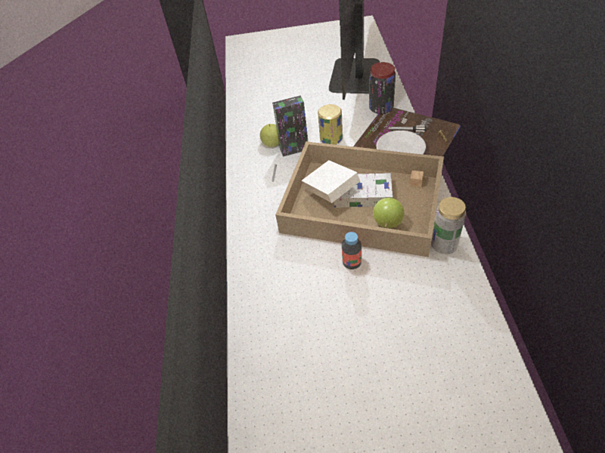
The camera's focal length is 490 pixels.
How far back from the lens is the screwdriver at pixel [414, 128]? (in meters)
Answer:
1.53
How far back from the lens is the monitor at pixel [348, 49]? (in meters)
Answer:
1.50
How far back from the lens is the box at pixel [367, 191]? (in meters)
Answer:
1.34
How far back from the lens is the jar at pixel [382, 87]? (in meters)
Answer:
1.54
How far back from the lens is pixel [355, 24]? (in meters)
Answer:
1.61
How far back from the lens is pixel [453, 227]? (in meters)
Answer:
1.14
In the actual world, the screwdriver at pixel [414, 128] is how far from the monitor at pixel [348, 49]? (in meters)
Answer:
0.32
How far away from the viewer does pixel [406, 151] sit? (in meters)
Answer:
1.48
